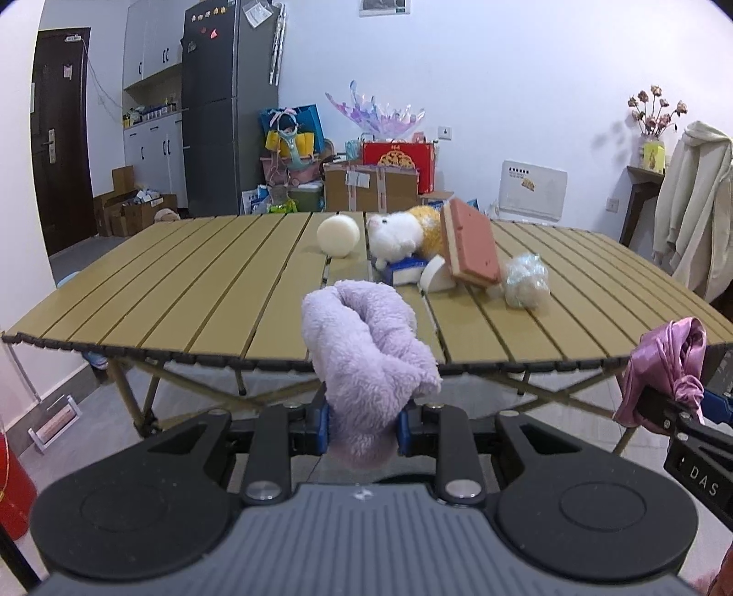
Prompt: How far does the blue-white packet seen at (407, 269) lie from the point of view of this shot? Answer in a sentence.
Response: I'd estimate 41.1 cm.

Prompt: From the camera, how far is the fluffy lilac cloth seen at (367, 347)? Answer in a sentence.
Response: I'd say 12.1 cm.

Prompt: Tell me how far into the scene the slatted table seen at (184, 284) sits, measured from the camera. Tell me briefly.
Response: 41.7 cm from the camera.

